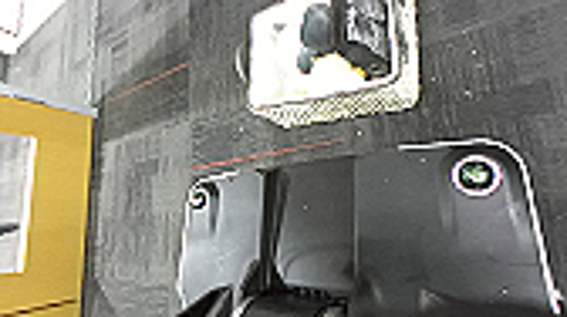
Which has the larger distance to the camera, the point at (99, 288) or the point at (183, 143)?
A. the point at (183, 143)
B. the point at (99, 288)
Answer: B
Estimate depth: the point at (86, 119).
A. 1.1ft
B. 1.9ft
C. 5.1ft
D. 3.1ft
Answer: C
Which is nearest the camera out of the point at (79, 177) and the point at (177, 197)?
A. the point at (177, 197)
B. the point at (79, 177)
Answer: A
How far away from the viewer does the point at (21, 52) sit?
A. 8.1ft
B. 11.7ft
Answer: A
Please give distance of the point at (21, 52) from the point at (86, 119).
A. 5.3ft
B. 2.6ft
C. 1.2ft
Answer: A
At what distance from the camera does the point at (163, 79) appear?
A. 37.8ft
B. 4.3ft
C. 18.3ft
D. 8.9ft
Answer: B
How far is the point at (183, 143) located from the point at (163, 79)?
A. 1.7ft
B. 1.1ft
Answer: B
